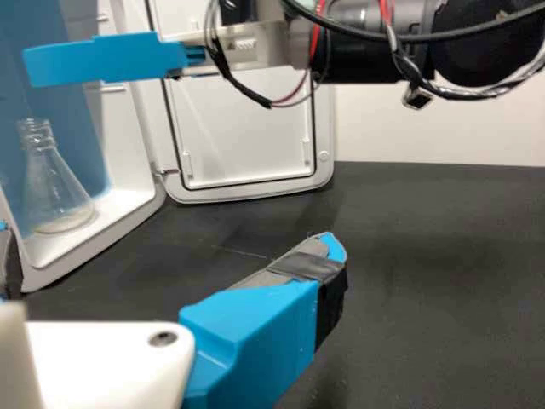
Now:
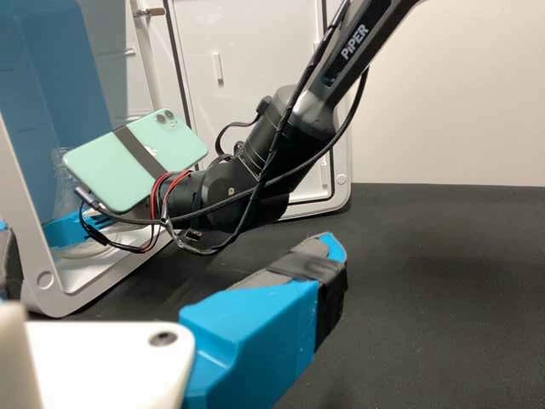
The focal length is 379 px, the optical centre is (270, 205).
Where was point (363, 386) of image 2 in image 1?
[333, 357]
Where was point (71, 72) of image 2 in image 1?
[42, 40]
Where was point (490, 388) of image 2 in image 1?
[459, 359]
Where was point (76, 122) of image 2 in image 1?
[48, 92]
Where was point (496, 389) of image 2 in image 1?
[464, 360]
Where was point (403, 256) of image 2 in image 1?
[381, 232]
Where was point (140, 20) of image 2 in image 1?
out of view
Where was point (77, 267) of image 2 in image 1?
[50, 241]
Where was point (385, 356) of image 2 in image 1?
[357, 328]
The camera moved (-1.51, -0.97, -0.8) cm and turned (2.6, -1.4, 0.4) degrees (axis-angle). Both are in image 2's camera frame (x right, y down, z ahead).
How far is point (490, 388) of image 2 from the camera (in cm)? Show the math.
Match in image 1: (459, 359)
Lens distortion: small
Corrected for the turn = (459, 359) rotated by (-2.6, 1.4, -0.4) degrees = (476, 380)
Shift in x = 476 - 490 = -14 px
Pixels from centre = 476 - 270 = 206 px
Depth = (focal length × move right - pixels from centre × move ahead) / shift = (379 × (-1.51) - 206 × (-0.8)) / (-14) = (-572.29 - (-164.8)) / (-14) = -407.49 / (-14) = 29.1 cm
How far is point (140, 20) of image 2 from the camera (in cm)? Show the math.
Match in image 1: out of view, so can't triangulate
Depth ≈ 49.4 cm
